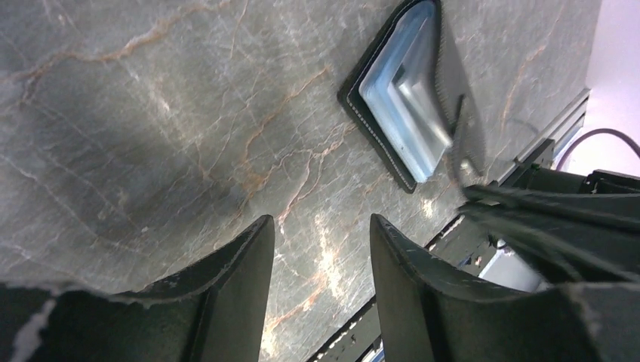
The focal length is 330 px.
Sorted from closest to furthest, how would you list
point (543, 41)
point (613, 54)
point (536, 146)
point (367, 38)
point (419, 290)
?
point (419, 290) < point (367, 38) < point (543, 41) < point (536, 146) < point (613, 54)

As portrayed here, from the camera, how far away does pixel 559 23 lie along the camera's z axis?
0.383 m

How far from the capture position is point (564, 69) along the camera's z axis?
447mm

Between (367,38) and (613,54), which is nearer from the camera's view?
(367,38)

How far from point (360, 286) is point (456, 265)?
0.164 meters

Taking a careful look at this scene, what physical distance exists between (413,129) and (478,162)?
0.151 meters

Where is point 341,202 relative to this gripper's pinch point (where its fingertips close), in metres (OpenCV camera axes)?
(0.012, -0.006, 0.048)

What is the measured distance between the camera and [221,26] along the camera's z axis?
0.124m

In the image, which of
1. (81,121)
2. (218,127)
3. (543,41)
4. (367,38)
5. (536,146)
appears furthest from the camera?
(536,146)

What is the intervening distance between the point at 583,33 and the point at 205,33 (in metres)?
0.559

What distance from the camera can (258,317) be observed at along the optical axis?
0.111 m

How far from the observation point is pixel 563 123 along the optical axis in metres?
0.513

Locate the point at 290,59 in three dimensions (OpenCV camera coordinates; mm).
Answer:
(-16, -56, 148)

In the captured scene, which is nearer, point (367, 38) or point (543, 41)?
point (367, 38)

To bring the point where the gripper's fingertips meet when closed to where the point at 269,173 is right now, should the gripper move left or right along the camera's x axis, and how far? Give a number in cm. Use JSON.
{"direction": "left", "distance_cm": 2.5}

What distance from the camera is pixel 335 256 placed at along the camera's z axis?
0.207 meters

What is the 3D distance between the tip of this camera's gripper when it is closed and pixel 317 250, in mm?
51

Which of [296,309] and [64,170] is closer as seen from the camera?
[64,170]

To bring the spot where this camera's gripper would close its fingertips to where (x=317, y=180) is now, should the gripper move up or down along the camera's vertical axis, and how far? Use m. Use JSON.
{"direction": "up", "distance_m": 0.019}

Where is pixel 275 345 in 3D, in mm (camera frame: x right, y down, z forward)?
(-29, 96, 191)

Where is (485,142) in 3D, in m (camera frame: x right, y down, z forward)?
(0.159, -0.039, 0.322)

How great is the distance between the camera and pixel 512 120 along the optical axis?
0.358 meters

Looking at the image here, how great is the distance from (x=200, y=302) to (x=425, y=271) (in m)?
0.054

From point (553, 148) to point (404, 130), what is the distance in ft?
1.292

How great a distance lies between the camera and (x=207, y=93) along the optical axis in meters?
0.127

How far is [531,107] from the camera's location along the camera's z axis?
1.276 feet

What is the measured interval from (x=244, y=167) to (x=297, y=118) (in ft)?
0.119
